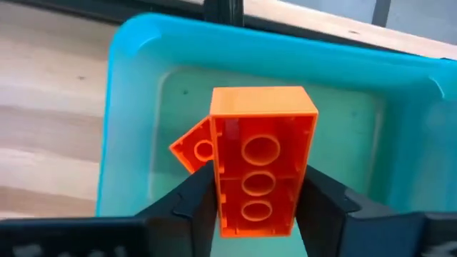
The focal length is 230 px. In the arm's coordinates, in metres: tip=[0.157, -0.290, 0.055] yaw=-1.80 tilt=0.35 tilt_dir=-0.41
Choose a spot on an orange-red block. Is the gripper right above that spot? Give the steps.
Orange-red block: at (259, 171)
Where the gripper would land: (255, 168)
Offset right in the image ≈ -0.004 m
Offset up in the image ≈ 0.004 m
Image right, in the arm's axes = (cos(yaw), sin(yaw)) = (cos(-1.80), sin(-1.80)) = (-0.227, -0.974)
Image up, in the arm's axes = (-sin(yaw), cos(yaw)) = (0.974, -0.227)
Move = offset right * image right + offset up * image up = -0.004 * (-0.227, -0.974) + 0.004 * (0.974, -0.227) = (0.005, 0.003) m
Target = tip + move = (0.157, -0.290) + (0.005, 0.003) = (0.162, -0.287) m
Distance to move = sqrt(0.005^2 + 0.003^2) = 0.006 m
Lined up (within 0.02 m)? 0.006 < 0.02, so yes
